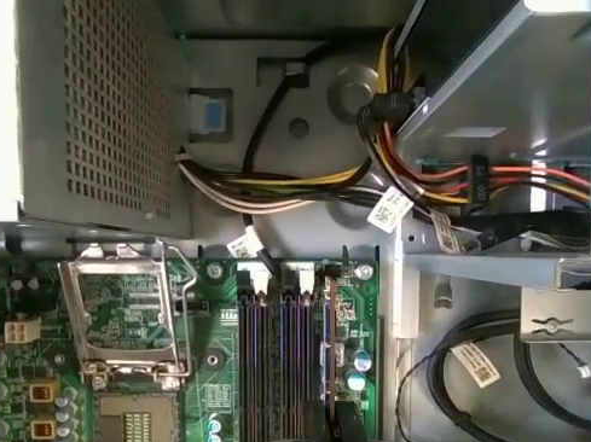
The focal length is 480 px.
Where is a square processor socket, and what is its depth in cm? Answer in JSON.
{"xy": [135, 440], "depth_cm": 23.6}
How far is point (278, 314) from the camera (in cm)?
22.7
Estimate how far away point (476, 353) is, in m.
0.239
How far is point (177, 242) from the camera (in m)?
0.238
